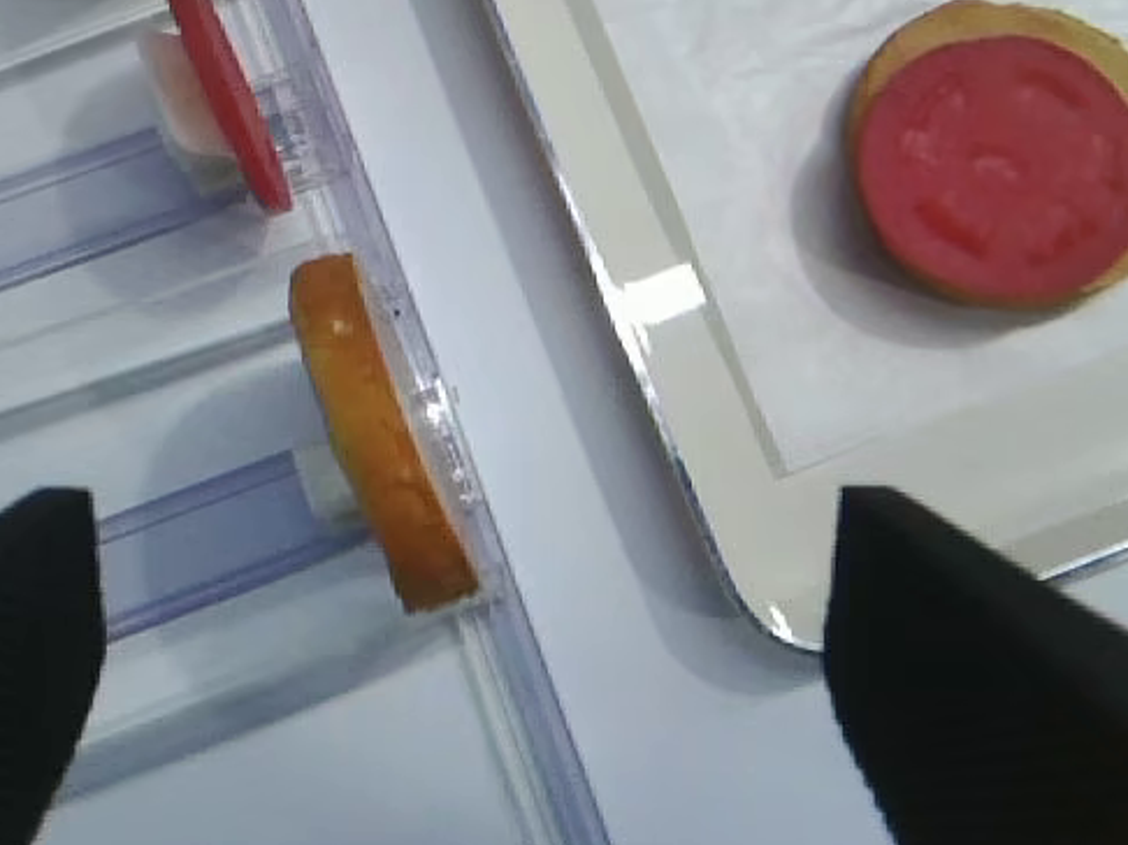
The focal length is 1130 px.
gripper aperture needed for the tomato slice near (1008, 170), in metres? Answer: 0.079
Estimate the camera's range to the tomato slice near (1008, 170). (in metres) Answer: 0.330
